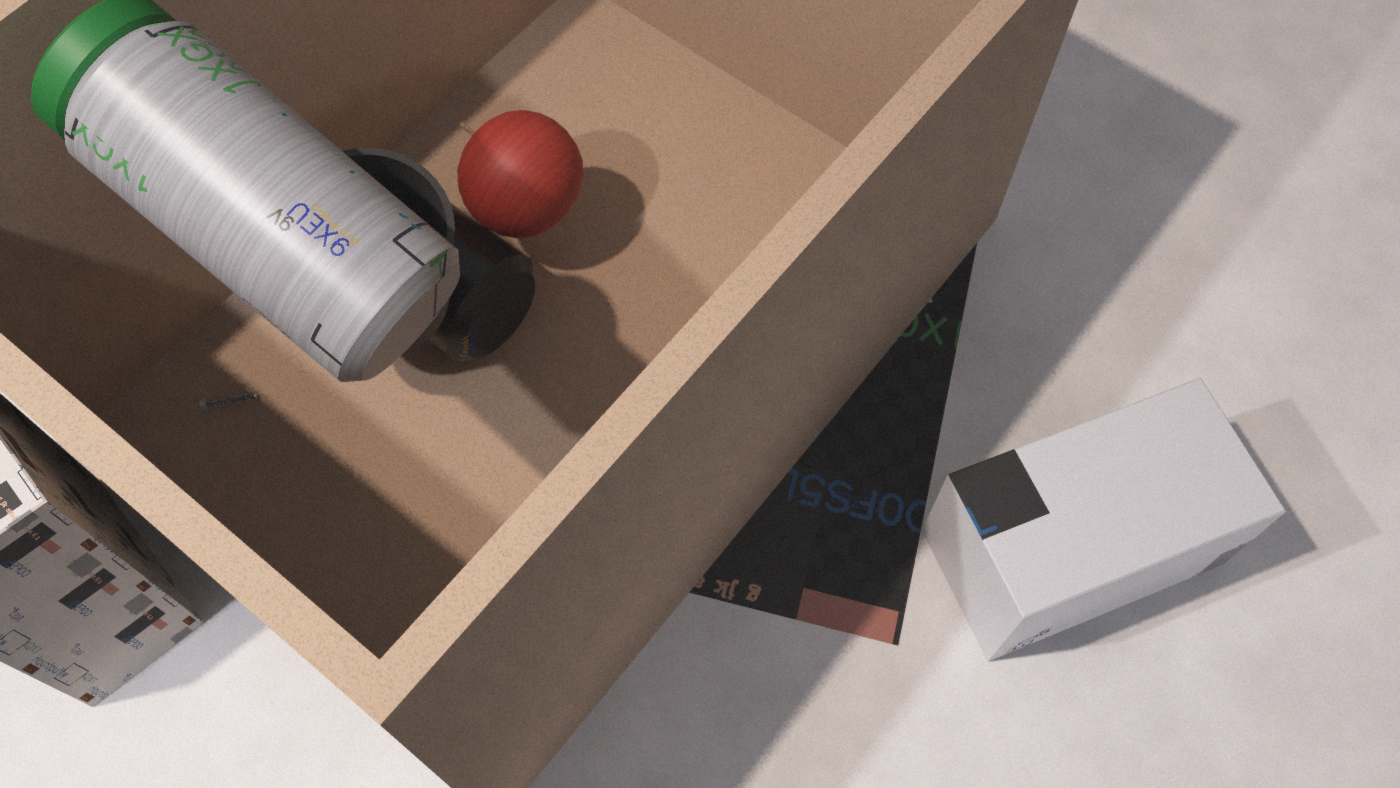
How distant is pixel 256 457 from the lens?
2.034ft

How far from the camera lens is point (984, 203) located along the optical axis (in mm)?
630

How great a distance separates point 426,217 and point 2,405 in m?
0.187

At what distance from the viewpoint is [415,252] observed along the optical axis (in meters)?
0.444

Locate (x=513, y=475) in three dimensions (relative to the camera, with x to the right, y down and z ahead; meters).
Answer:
(-0.091, 0.040, 0.616)

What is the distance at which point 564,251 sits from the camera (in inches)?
26.45

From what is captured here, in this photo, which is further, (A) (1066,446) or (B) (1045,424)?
(B) (1045,424)

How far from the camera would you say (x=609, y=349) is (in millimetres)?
646

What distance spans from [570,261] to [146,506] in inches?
12.76

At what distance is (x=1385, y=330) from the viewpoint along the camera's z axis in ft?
2.146

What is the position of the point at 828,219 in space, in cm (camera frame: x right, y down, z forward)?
(4.3, -5.8, 42.2)

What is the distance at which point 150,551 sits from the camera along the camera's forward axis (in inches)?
23.54

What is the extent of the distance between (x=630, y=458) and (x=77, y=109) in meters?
0.230

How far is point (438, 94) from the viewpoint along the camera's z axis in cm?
70.7

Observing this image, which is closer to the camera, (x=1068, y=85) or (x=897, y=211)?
(x=897, y=211)

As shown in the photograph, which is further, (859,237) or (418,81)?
(418,81)

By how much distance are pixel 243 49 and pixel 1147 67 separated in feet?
1.614

